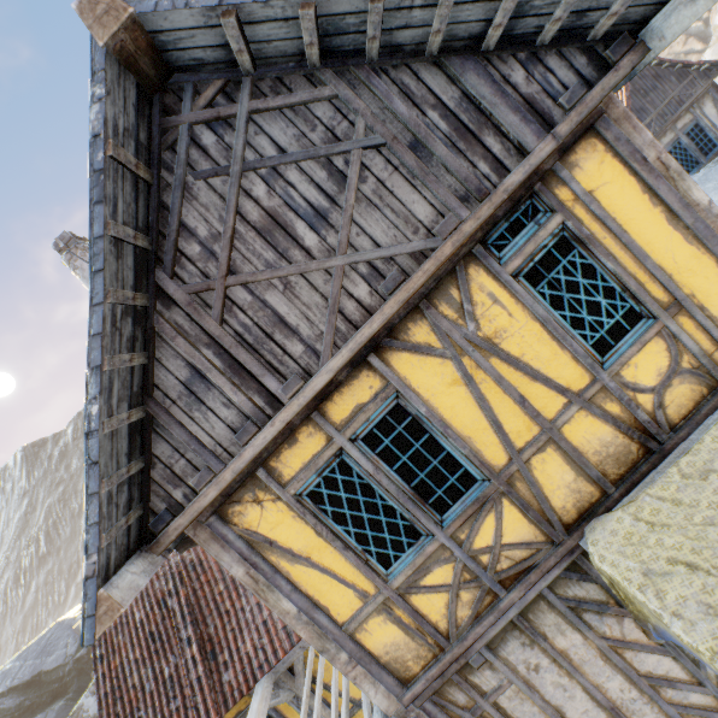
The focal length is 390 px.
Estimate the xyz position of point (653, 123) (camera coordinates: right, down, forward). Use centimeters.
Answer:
(1042, -834, 1377)

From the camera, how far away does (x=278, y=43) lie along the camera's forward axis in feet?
9.95

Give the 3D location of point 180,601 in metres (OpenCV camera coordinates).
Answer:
(-3.82, 5.18, 8.19)

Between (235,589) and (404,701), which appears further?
(235,589)

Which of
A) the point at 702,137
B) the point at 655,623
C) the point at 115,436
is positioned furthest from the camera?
the point at 702,137

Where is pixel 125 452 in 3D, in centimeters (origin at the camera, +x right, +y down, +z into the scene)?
(-196, 78, 321)

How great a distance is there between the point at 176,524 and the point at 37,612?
4093 inches

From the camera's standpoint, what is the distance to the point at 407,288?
3.42m

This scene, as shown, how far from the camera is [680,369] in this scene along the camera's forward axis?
383 centimetres

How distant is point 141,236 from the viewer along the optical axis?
3.19 meters

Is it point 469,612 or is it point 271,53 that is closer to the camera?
point 271,53

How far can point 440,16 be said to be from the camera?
9.39 ft

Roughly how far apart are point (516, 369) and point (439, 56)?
2859 millimetres

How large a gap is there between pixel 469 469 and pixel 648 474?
1768mm

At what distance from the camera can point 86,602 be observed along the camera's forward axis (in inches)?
116

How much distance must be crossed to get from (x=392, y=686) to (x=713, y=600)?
3018mm

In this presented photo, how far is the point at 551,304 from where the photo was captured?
376 cm

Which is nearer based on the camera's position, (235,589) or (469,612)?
(469,612)

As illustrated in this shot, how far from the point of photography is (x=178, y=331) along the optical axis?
3435 millimetres

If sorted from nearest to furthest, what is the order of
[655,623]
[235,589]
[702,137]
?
[655,623] < [235,589] < [702,137]

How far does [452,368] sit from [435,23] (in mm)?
2791

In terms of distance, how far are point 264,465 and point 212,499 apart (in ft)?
1.81

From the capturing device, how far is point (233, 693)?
22.8ft
